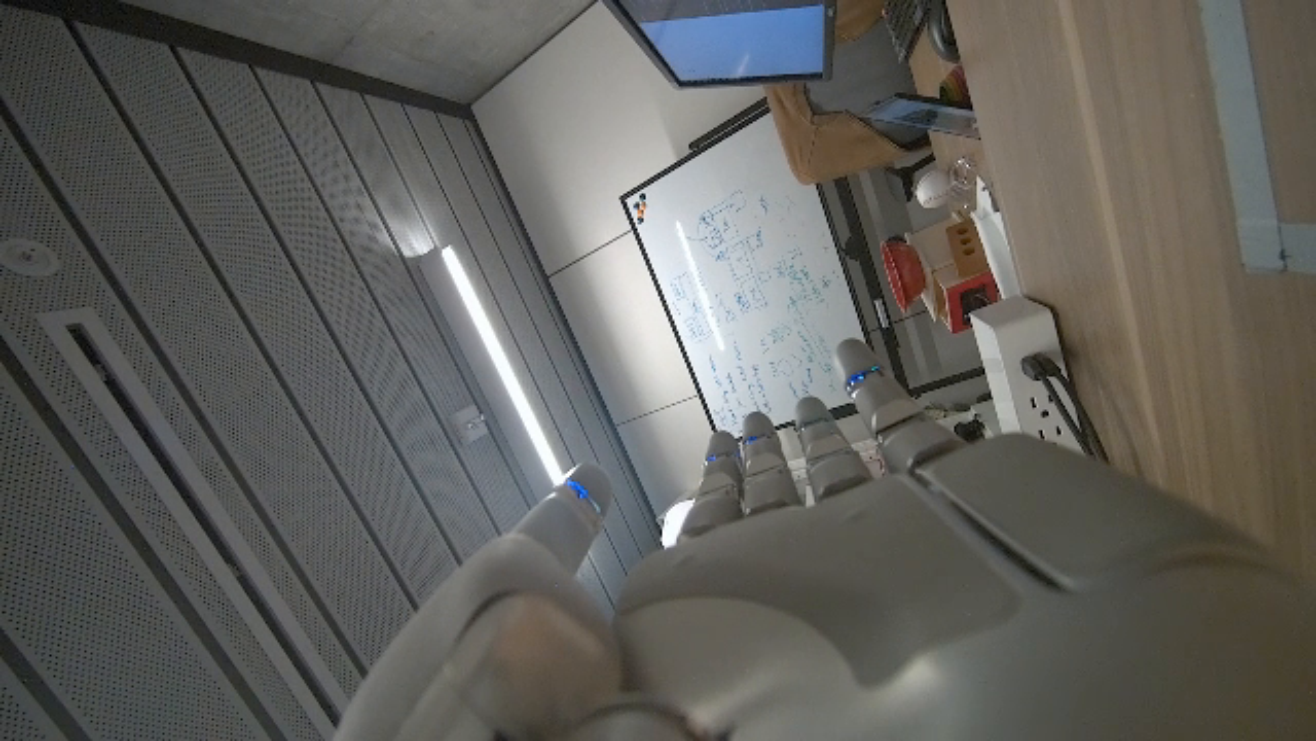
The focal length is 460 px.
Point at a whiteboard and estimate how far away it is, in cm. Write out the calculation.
Position in the image: (728, 219)
Opposite edges: (669, 315), (835, 247)
Size in the image = √((835 − 669)² + (315 − 247)²) = 179 px
Real size ≈ 75.2 cm
Distance = focal length × real size ÷ size in the image = 460 × 75.2 ÷ 179 = 193.3 cm
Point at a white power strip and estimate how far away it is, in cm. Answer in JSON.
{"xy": [1016, 322], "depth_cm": 39.3}
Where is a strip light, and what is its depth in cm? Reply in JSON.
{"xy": [449, 254], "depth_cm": 177.8}
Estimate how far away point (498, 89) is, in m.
2.33
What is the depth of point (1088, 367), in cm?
35.8
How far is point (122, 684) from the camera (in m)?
0.88
